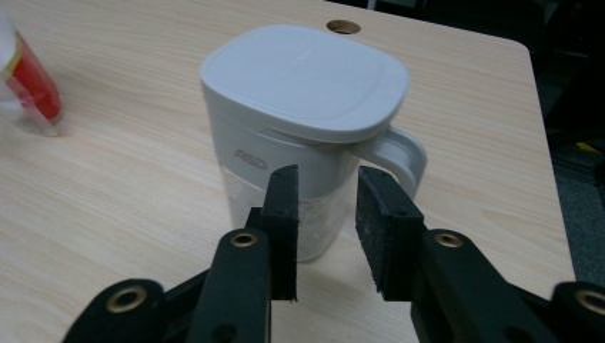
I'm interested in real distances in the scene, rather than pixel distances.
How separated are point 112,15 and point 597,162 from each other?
1.69m

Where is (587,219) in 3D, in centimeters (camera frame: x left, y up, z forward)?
(-98.3, -16.6, 106.2)

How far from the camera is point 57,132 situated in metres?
0.27

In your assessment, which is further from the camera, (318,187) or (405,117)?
(405,117)

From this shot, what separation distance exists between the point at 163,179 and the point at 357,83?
17.4cm

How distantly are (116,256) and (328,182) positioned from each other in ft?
0.49

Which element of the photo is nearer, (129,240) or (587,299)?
(587,299)

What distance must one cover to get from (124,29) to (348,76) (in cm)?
39.5

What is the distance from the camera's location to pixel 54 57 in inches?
13.76

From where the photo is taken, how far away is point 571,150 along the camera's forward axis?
129.8 centimetres

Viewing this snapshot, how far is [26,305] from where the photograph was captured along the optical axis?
6.85 inches

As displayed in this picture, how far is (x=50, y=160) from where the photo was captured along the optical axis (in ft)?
0.81

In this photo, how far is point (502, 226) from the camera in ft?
0.74

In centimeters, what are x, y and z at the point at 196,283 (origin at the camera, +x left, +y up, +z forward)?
(2.4, -2.5, 7.0)

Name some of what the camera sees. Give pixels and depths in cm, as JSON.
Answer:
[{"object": "jug", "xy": [300, 100], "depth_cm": 12.3}, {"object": "pouch", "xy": [29, 79], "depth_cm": 23.3}, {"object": "side handle", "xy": [401, 157], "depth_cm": 13.7}]

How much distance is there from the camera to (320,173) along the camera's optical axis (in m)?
0.14

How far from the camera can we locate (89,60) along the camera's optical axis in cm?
34.9

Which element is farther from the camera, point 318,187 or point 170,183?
point 170,183
